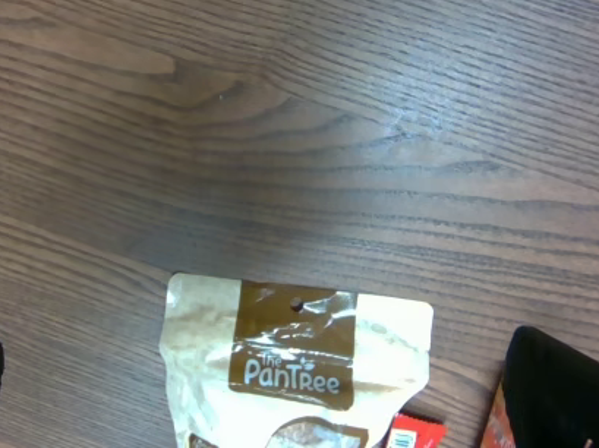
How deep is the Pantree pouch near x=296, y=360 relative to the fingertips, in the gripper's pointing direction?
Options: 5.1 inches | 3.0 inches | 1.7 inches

5.1 inches

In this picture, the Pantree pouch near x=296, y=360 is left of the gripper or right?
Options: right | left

right

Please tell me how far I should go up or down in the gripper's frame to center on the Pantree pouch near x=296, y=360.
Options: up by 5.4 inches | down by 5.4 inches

down by 5.4 inches

